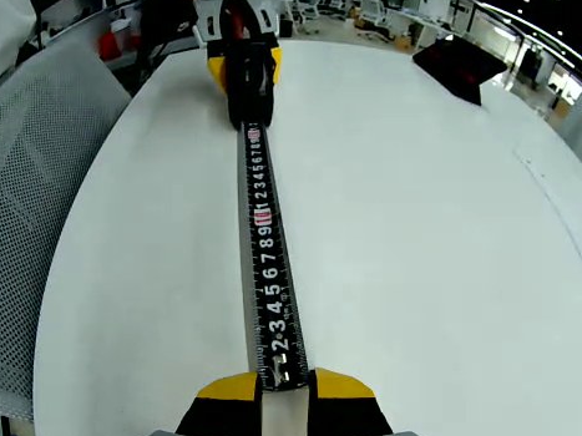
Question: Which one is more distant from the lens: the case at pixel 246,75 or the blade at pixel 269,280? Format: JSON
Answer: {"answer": "case"}

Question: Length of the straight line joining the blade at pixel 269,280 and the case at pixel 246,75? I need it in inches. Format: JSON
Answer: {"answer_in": 7.4}

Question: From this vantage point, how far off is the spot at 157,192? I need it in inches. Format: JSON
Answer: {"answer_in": 7.6}

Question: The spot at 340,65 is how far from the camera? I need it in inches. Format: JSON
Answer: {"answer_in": 15.2}

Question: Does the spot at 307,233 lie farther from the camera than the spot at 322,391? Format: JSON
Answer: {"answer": true}

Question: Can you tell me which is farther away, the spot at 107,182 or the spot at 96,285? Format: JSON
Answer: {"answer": "spot at 107,182"}

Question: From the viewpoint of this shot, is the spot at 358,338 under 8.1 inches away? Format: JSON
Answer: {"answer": true}

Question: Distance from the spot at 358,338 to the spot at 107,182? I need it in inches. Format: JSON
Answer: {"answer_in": 9.5}

